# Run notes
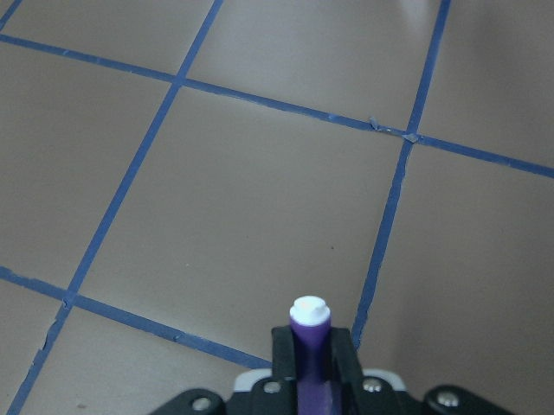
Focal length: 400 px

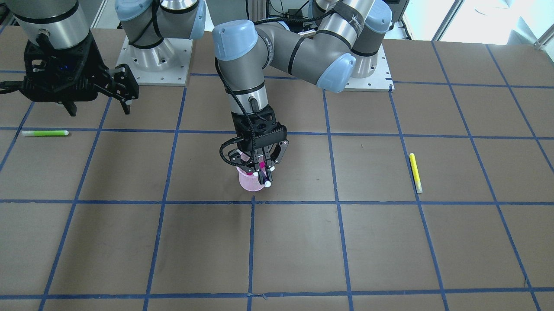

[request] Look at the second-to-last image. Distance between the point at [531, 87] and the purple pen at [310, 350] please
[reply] Roughly 15.4 inches.
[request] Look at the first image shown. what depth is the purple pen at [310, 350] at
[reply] I'd estimate 5.5 inches.
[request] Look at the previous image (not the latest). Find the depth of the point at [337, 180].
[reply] Estimated at 14.8 inches.
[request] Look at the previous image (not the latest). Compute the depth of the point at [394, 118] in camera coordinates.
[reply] It's about 15.5 inches away.
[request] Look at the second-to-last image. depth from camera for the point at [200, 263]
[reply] The point at [200, 263] sits about 13.9 inches away.
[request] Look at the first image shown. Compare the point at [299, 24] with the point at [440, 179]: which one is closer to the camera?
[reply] Looks like the point at [440, 179].
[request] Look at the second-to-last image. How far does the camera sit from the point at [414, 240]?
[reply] Estimated at 13.8 inches.
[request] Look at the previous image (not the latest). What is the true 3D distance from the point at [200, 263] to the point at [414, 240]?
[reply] About 7.4 inches, straight-line.
